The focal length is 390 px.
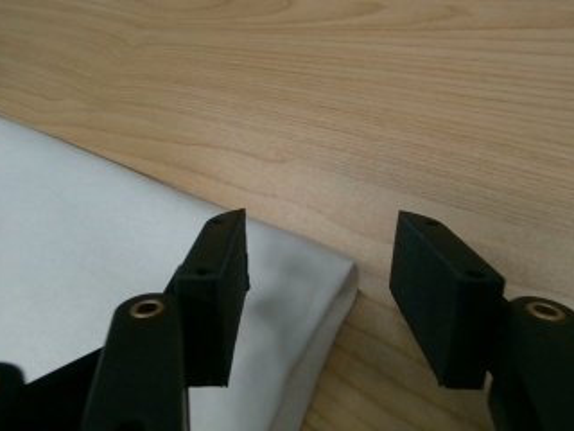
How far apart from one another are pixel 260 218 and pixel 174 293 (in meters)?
0.076

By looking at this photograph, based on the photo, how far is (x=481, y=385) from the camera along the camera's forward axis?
7.2 cm

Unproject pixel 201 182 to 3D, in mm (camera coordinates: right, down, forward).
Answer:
(-35, -14, 161)

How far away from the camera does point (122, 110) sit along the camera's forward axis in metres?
0.203

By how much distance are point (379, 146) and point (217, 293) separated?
9.8 centimetres

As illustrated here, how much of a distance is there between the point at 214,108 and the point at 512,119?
0.122 meters

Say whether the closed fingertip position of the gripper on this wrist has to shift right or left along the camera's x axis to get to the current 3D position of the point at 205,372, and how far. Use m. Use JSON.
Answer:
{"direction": "left", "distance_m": 0.023}

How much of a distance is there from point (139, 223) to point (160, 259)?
0.093 ft

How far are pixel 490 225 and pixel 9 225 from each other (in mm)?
191

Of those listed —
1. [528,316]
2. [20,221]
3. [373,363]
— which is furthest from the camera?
[20,221]

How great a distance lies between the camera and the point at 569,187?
0.384 feet

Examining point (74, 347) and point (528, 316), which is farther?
point (74, 347)

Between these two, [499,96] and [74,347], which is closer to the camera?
[74,347]

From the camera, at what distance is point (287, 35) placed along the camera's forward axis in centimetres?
19.3

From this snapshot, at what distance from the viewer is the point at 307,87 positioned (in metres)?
0.171

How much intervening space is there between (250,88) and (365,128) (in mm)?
62

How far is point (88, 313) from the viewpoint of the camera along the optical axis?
13.0 centimetres

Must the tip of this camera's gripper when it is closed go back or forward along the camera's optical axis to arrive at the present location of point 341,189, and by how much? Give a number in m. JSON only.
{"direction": "forward", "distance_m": 0.027}

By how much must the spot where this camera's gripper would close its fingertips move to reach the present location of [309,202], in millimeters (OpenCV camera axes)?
(0, -11, 29)

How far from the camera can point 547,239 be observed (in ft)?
0.365

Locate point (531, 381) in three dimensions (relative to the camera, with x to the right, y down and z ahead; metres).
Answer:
(0.032, 0.022, 0.051)

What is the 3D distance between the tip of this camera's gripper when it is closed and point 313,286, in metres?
0.015

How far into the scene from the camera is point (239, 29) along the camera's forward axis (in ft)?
0.683

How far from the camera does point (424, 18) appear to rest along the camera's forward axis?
0.171 m

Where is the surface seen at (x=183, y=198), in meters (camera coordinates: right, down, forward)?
(-0.040, -0.007, 0.150)

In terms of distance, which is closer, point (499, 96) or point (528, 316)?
point (528, 316)

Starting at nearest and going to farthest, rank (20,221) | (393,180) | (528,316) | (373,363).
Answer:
(528,316) → (373,363) → (393,180) → (20,221)
